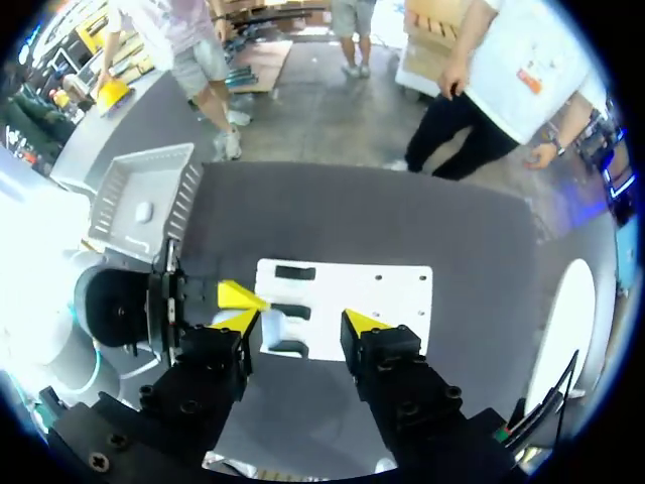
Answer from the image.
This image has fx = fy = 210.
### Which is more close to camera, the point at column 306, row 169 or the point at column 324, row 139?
point at column 306, row 169

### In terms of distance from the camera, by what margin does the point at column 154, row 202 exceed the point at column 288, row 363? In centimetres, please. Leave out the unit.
10.1

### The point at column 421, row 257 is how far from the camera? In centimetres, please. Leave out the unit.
33.0

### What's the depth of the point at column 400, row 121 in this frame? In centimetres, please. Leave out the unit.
121.2

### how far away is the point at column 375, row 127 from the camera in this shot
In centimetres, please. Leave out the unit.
120.9

